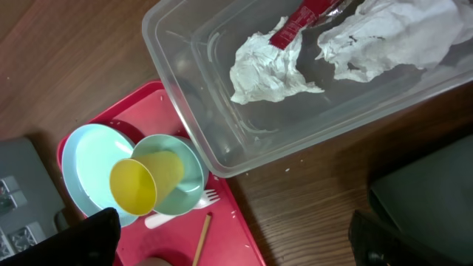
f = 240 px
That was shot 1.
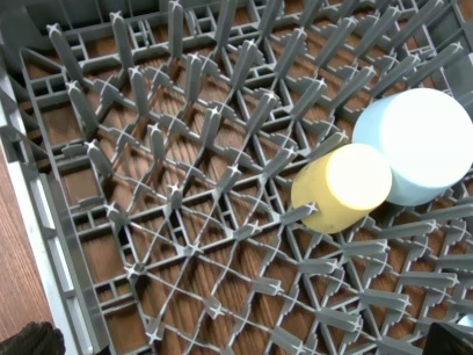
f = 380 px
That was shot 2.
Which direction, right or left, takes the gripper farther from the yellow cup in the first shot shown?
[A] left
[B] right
B
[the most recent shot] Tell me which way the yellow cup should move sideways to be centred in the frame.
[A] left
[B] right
A
